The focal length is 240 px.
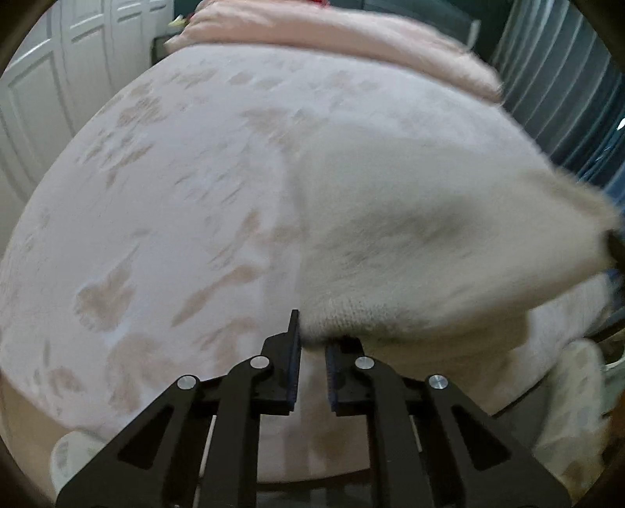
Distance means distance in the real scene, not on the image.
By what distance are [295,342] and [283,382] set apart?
0.94 inches

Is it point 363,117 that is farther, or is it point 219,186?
point 363,117

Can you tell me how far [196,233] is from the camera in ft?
0.616

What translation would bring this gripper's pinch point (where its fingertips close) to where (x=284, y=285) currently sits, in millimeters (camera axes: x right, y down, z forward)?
(-21, -12, 51)

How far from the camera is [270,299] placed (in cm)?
17.3

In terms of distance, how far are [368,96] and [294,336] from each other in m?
0.504

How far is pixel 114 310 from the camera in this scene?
13.8 centimetres

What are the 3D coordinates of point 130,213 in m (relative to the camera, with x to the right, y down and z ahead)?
(-0.176, -0.040, 0.182)

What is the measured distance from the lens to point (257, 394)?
2.65 inches

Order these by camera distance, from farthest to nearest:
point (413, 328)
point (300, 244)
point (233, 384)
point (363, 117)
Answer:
1. point (363, 117)
2. point (300, 244)
3. point (413, 328)
4. point (233, 384)

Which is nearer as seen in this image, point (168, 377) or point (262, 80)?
point (168, 377)

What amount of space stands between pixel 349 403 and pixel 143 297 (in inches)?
6.54

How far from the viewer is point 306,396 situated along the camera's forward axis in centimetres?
14.5

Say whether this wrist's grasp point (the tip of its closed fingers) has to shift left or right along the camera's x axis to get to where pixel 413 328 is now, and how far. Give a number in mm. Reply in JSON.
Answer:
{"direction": "right", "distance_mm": 47}

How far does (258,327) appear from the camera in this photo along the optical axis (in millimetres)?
161

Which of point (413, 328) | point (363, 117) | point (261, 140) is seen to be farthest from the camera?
point (363, 117)

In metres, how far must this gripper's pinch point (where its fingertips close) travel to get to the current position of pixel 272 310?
0.049

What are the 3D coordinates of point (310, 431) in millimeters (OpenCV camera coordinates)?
(-2, 122, 134)

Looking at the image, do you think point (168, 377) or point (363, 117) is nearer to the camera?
point (168, 377)

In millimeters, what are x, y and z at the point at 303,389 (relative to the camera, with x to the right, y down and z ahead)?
(-6, 92, 147)

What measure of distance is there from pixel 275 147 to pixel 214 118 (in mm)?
112

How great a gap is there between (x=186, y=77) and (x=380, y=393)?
0.585m

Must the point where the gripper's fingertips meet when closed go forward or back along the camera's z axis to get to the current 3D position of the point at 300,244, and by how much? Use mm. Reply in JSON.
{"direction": "forward", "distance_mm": 71}

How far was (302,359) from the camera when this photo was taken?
0.515 ft

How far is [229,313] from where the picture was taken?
0.530 ft

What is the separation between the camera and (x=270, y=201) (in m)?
0.221

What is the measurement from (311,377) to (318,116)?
34.7 cm
